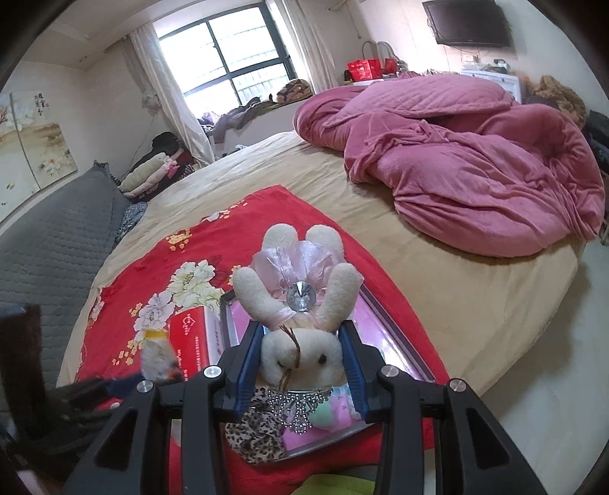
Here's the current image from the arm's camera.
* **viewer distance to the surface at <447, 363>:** 0.237 m
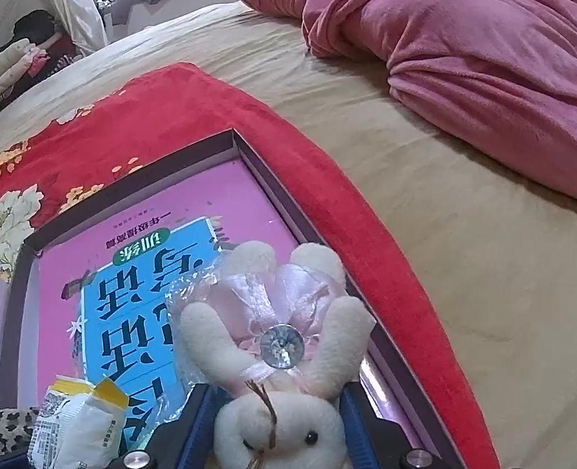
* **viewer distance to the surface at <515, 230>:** 0.213 m
